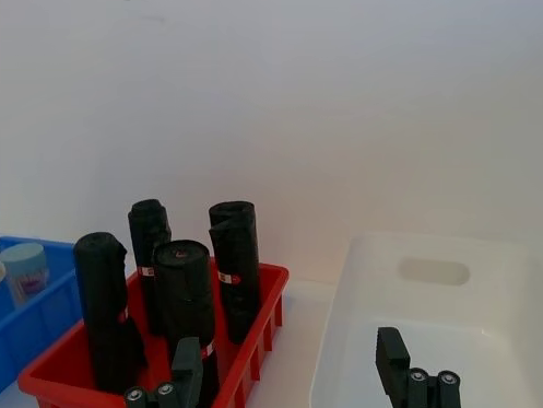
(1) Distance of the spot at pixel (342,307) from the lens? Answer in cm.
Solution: Somewhere near 42.3 cm.
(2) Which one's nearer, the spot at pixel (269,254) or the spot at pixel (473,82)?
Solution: The spot at pixel (473,82), by the look of it.
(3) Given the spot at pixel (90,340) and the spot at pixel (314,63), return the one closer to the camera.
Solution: Closer: the spot at pixel (90,340)
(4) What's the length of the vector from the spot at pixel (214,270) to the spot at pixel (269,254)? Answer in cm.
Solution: Approximately 11.5 cm.
